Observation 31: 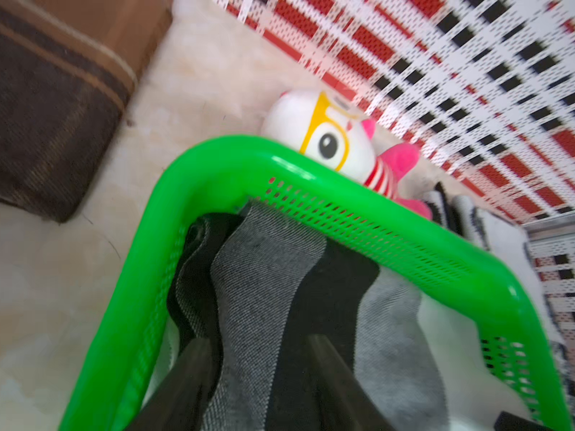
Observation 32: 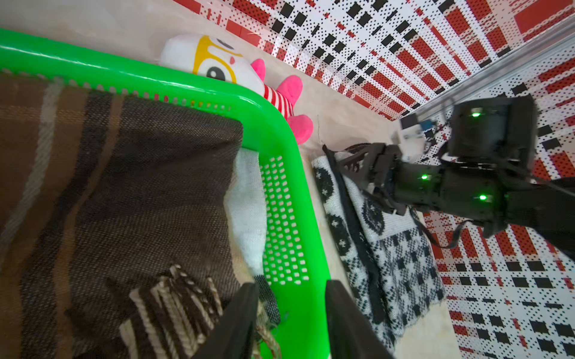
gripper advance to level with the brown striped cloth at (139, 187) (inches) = 3.4
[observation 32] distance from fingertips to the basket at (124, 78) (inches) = 7.9
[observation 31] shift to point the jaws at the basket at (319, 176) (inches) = right by 1.8 / up by 1.3
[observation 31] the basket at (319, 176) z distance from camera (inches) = 6.8
